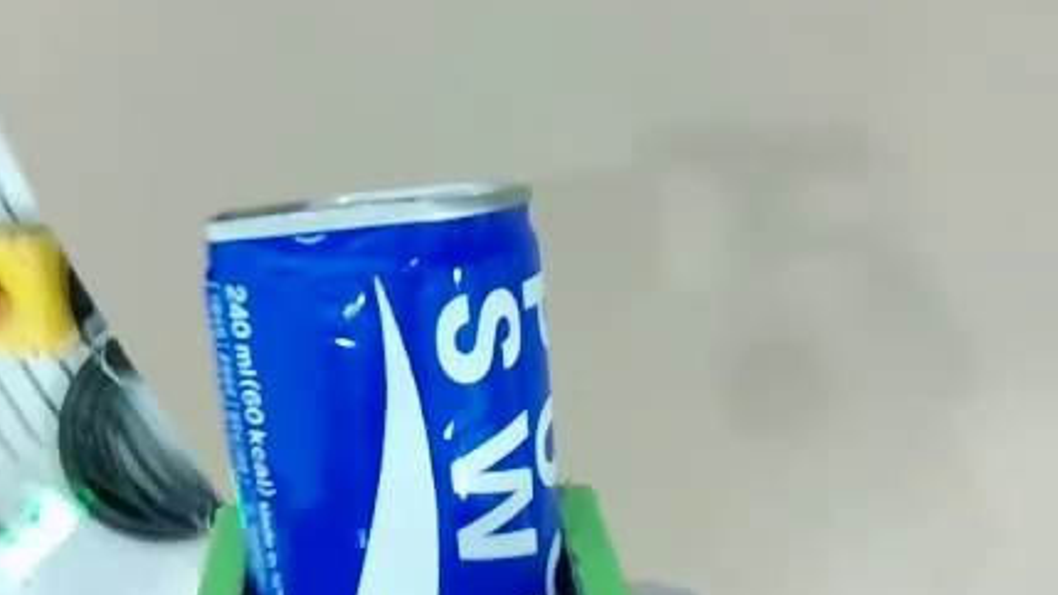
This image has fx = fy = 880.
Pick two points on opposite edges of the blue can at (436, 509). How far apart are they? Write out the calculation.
True span ≈ 4.5 cm
Edge pixels: (245, 528), (554, 498)
Span in the image = sqrt((554 - 245)^2 + (528 - 498)^2) = 310 px
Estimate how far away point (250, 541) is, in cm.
12.6
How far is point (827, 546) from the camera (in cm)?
35.9
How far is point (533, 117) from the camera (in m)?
0.332
